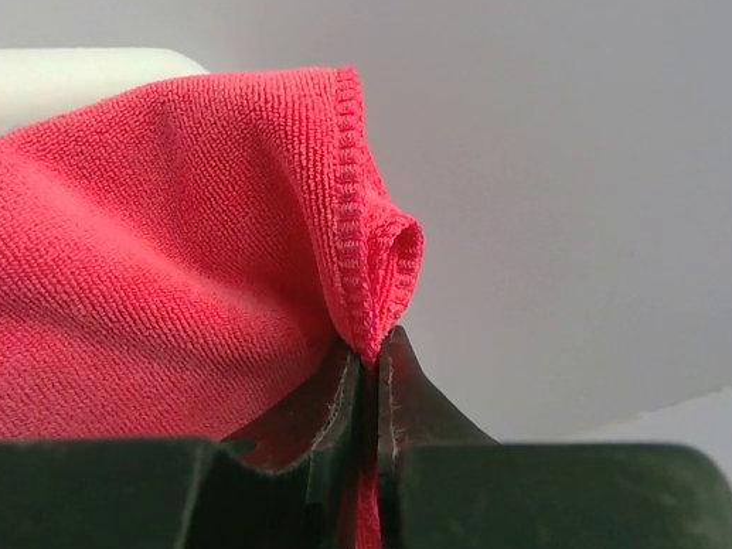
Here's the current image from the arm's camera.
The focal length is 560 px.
| the surface at column 354, row 149 depth (from camera) | 116 millimeters |
| the surface at column 288, row 249 depth (from camera) | 128 millimeters |
| the surface at column 94, row 19 depth (from camera) | 225 millimeters |
| the surface at column 189, row 248 depth (from camera) | 131 millimeters |
| the surface at column 364, row 181 depth (from camera) | 118 millimeters |
